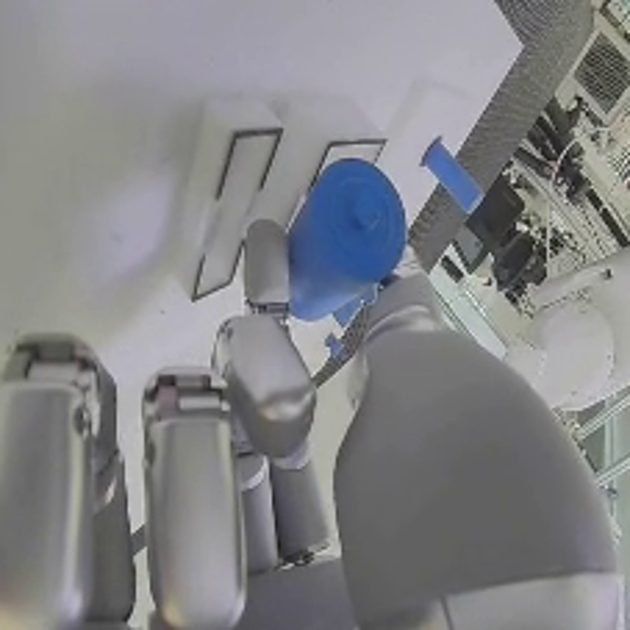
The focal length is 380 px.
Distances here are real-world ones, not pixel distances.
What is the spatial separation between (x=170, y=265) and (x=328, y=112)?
0.240ft

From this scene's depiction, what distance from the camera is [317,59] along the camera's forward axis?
113 millimetres

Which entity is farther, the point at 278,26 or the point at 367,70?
the point at 367,70

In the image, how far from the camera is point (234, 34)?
85mm

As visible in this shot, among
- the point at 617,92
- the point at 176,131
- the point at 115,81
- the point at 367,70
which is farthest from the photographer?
the point at 617,92

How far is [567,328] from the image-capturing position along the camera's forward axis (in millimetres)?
300

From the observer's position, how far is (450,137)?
0.853 feet

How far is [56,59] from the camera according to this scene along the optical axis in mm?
58

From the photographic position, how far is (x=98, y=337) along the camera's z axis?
0.382ft

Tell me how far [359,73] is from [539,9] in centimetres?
21.7

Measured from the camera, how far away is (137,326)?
5.12 inches

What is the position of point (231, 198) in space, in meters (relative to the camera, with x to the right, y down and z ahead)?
(-0.025, -0.028, 0.110)

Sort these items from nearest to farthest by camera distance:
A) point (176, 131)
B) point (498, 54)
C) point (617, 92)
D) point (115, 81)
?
1. point (115, 81)
2. point (176, 131)
3. point (498, 54)
4. point (617, 92)

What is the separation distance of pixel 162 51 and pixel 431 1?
0.381 ft

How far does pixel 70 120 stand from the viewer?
6.8 centimetres

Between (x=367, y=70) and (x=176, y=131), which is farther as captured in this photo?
(x=367, y=70)

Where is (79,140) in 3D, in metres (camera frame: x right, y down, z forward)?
(-0.053, -0.032, 0.072)

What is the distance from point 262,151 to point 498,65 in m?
0.228

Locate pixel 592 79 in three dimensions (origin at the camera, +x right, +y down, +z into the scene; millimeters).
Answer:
(1783, -1273, 1856)

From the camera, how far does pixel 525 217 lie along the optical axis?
168.0 cm

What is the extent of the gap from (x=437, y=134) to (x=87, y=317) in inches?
8.79

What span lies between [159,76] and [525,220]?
1.965 m

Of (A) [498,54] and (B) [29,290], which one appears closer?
(B) [29,290]
